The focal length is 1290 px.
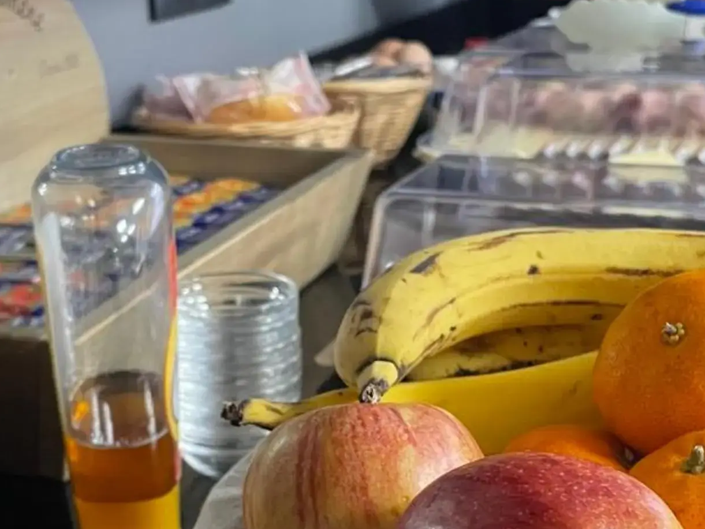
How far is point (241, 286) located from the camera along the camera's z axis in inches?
35.4

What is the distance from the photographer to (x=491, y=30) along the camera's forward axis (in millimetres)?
2245

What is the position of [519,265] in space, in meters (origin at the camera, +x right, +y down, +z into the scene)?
(0.10, 0.00, 0.75)

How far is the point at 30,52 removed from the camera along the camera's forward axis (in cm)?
112

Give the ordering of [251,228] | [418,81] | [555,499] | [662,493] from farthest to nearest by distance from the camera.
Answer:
[418,81], [251,228], [662,493], [555,499]

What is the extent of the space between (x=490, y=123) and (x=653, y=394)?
0.68 m

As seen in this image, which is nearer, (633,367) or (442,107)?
(633,367)

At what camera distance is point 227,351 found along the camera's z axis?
0.86 meters

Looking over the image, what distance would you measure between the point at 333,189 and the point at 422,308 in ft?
1.55

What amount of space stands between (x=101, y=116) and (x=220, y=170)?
0.12 m

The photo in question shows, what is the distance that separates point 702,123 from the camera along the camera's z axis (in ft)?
3.65

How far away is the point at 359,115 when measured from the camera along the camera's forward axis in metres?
1.41

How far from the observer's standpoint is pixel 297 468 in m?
0.48

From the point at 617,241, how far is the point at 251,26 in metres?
0.88

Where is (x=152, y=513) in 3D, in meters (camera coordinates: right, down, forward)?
(-0.11, 0.13, 0.68)

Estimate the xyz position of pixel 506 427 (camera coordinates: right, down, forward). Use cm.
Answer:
(8, 8, 63)

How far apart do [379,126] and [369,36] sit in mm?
461

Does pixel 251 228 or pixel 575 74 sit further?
pixel 575 74

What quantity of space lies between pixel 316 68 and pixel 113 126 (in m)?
0.37

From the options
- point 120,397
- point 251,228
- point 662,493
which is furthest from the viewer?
point 251,228

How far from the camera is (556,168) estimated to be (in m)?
1.06

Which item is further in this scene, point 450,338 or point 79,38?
point 79,38

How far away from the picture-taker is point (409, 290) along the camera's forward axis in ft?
2.26
